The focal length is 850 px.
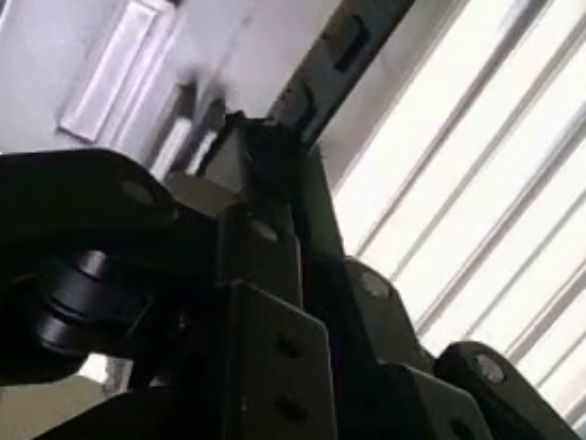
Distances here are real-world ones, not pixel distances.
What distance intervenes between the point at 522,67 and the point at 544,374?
12.7 centimetres

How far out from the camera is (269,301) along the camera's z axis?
0.10 metres

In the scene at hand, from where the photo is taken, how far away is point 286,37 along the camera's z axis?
26.0 cm

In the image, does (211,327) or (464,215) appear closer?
(211,327)

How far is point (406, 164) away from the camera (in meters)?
0.29

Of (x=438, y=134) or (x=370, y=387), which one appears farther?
(x=438, y=134)

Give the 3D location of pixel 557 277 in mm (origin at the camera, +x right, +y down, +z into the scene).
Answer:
(96, 21, 316)

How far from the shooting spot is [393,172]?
29.4 centimetres

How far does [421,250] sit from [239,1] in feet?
0.37

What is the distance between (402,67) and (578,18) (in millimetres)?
57

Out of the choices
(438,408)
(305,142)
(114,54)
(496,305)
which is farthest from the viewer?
(496,305)

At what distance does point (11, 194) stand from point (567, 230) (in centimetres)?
25.0

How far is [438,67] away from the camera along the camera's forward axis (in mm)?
275

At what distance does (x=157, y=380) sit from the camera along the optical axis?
10.7 cm

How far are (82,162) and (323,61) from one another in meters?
0.07

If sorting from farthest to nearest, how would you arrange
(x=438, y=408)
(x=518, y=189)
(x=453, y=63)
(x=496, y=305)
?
1. (x=496, y=305)
2. (x=518, y=189)
3. (x=453, y=63)
4. (x=438, y=408)

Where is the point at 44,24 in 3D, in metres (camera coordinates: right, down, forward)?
(-0.076, -0.059, 0.253)

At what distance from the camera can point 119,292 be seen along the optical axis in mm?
103

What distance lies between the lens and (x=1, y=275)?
9.0 centimetres

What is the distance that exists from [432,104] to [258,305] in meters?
0.20

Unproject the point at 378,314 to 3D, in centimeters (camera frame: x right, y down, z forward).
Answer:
(1.2, 1.3, 11.7)

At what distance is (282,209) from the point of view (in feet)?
0.44

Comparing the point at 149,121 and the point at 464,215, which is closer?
the point at 149,121
